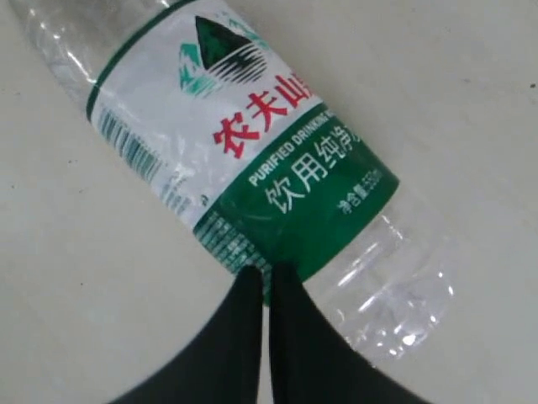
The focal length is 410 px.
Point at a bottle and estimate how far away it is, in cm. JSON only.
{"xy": [383, 290], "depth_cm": 18.3}
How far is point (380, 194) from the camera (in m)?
0.134
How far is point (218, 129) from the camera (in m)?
0.130
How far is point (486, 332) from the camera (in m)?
0.174
